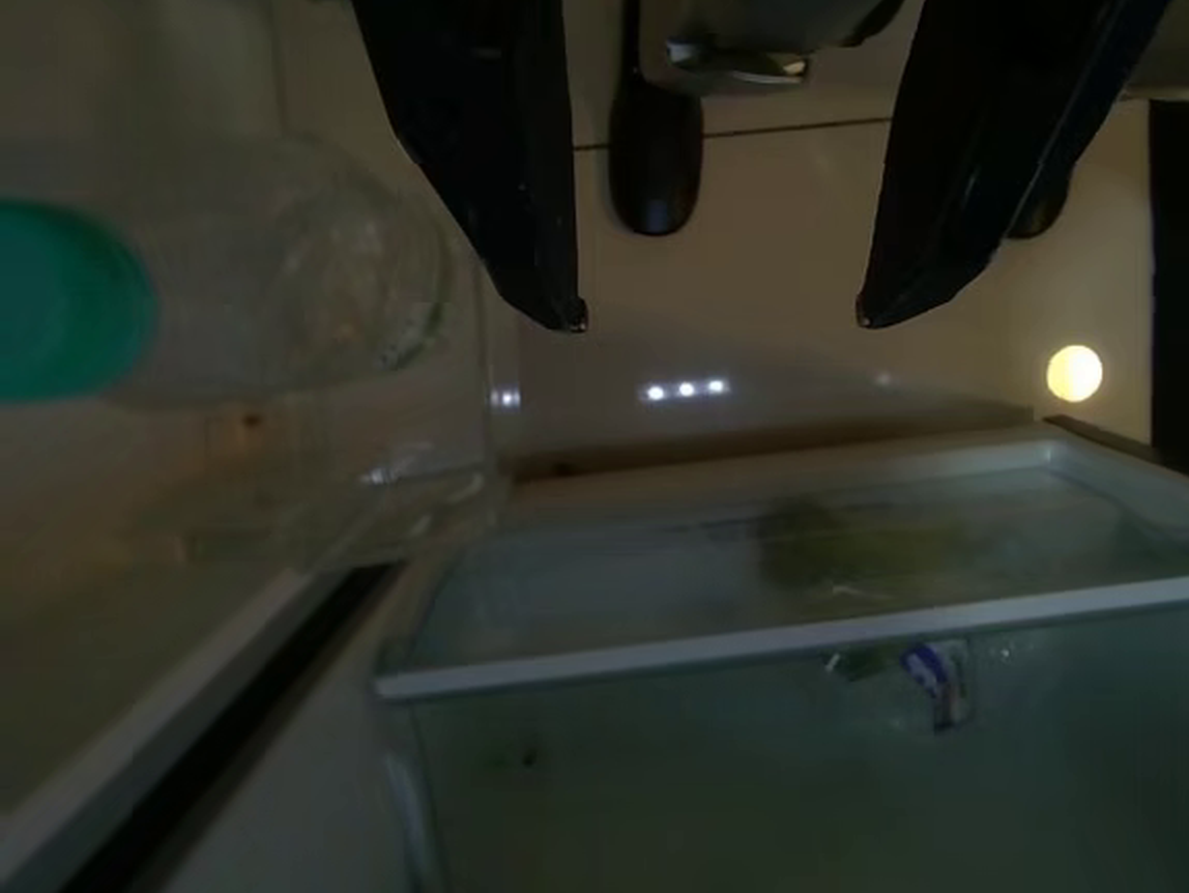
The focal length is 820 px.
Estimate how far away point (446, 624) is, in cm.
47.7
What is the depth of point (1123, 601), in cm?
42.1
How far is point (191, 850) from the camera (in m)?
0.260
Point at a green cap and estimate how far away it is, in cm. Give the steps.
Pixel: (75, 291)
Opposite edges: (78, 214), (78, 394)
Apparent span = 394 - 214 = 180 px
Actual span: about 3.0 cm
Distance = focal length * actual span / apparent span = 820 * 3.0 / 180 = 13.7 cm
